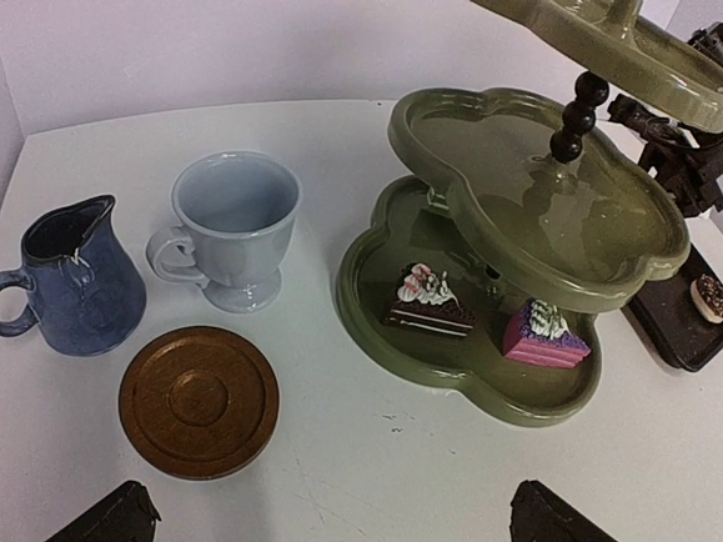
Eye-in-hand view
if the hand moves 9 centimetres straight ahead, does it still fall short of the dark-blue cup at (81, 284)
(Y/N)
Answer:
Y
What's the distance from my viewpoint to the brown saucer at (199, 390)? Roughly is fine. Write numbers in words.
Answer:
twenty-seven centimetres
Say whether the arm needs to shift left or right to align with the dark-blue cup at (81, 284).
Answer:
left
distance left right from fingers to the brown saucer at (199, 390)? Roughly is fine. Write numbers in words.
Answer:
nine centimetres left
